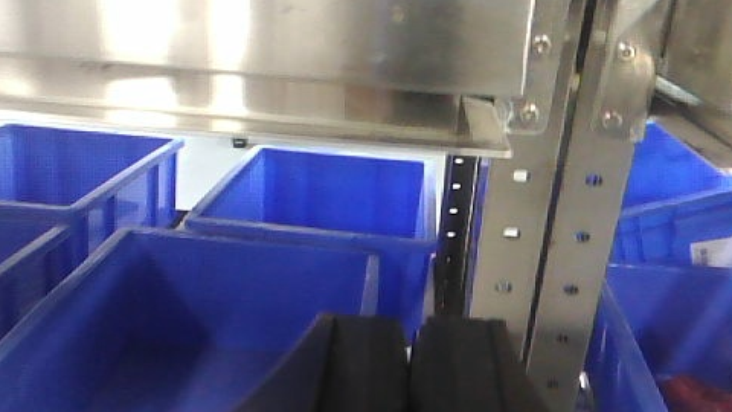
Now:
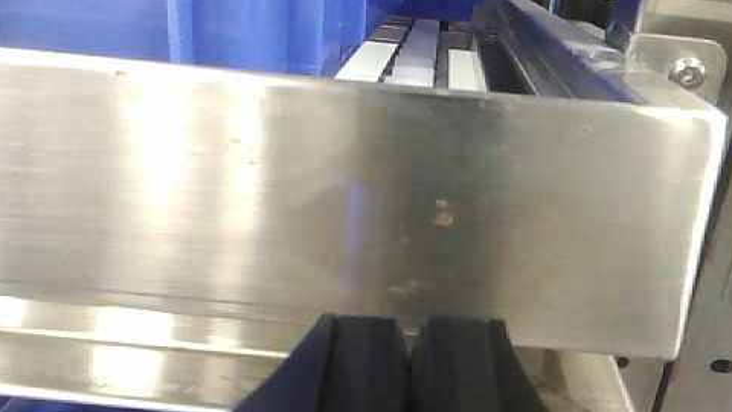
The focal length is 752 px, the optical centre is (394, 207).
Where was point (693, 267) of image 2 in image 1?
[530, 46]
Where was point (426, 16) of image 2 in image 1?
out of view
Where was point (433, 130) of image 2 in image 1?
out of view
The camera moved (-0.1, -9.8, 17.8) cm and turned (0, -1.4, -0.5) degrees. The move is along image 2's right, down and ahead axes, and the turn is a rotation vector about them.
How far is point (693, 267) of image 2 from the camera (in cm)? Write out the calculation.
Match in image 1: (530, 46)
Lens distortion: small
Without the rotation = (530, 46) rotated by (0, 1.4, 0.5) degrees = (550, 47)
Shift in y = 47 - 267 = -220 px
Pixels from centre = 47 - 207 = -160 px
Depth = (focal length · move down - pixels from centre · move ahead) / shift = (752 · (-9.8) - (-160) · 17.8) / (-220) = (-7369.6 - (-2848)) / (-220) = -4521.6 / (-220) = 20.6 cm
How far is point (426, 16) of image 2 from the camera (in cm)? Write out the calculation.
Match in image 1: out of view, so can't triangulate
Depth ≈ 64.1 cm
